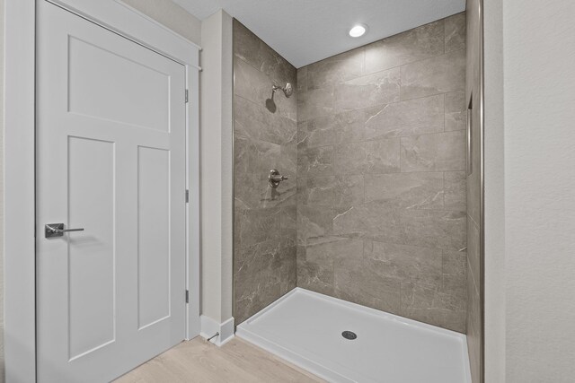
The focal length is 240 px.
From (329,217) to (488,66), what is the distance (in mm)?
1709

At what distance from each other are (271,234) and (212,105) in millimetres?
1203

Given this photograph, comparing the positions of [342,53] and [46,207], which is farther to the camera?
[342,53]

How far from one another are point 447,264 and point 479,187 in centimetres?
103

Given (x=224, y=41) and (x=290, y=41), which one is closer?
(x=224, y=41)

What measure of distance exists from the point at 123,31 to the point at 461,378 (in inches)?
111

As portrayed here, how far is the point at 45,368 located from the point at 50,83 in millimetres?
1359

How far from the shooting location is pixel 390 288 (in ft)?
6.71

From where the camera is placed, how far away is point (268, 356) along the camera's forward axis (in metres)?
1.61

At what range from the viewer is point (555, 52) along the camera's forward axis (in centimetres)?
60

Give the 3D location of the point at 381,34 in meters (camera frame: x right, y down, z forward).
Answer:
(0.79, -1.32, 2.00)

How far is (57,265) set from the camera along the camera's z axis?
3.83 feet

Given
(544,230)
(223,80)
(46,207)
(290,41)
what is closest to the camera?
(544,230)

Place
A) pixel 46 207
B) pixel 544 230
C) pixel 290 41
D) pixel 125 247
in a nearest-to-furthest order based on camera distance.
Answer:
pixel 544 230 → pixel 46 207 → pixel 125 247 → pixel 290 41

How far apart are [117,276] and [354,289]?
1.86 meters

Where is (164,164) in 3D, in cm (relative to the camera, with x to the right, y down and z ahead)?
(-82, -18, 160)

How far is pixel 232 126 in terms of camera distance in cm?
181

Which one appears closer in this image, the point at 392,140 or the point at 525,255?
the point at 525,255

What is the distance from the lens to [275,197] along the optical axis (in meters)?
2.26

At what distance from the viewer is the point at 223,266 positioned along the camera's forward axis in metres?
1.74

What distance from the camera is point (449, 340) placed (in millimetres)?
1749

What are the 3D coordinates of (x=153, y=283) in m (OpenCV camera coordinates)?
(-0.87, 0.60, 1.55)

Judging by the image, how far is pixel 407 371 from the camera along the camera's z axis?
146cm
